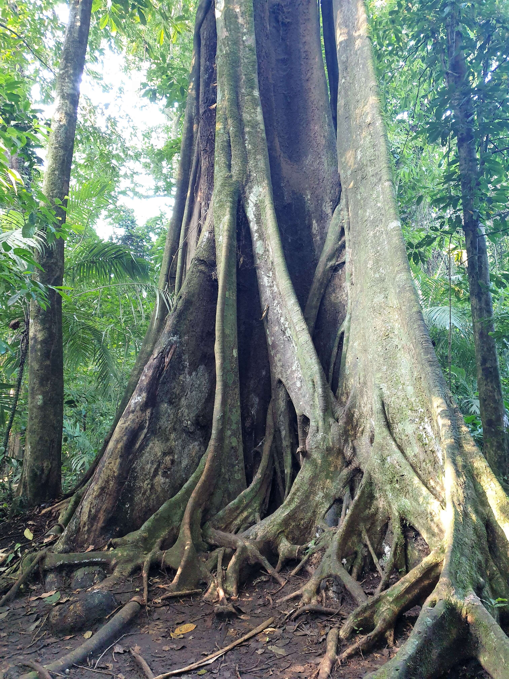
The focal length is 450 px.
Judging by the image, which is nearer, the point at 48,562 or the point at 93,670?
the point at 93,670

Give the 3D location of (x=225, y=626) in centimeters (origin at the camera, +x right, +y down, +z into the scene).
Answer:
(-16, 157, 245)

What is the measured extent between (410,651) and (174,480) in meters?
2.28

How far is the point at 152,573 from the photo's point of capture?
301cm

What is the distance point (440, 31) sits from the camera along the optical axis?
15.9ft

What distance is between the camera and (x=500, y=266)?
778cm

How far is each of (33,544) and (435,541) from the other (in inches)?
120

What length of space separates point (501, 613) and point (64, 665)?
2048mm

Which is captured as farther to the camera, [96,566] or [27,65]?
[27,65]

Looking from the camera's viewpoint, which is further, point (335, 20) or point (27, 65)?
point (27, 65)

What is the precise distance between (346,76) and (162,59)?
4693mm

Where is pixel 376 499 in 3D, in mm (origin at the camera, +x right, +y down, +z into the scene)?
(774, 1012, 2838)

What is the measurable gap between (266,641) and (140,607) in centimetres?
83

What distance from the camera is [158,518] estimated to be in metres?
3.28

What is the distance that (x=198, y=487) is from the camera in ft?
10.8

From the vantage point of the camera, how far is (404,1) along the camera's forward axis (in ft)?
19.5

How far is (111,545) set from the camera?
10.4 feet

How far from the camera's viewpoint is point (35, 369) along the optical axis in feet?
14.6

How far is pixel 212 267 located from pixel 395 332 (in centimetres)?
200

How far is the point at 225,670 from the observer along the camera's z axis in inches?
82.6

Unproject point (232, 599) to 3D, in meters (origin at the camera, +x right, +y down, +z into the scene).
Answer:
(-0.13, 1.55, 2.66)

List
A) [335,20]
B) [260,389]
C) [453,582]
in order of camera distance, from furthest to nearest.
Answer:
[335,20]
[260,389]
[453,582]

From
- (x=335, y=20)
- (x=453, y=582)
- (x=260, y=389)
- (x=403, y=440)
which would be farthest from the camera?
(x=335, y=20)
